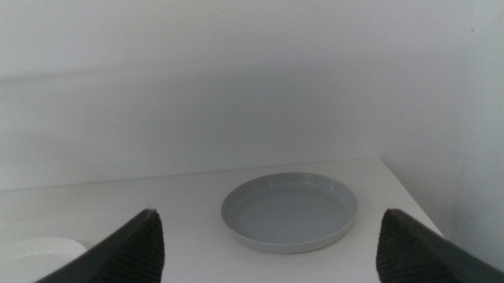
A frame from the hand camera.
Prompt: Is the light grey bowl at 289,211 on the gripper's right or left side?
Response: right

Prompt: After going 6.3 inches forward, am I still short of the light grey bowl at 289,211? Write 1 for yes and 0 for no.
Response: 1

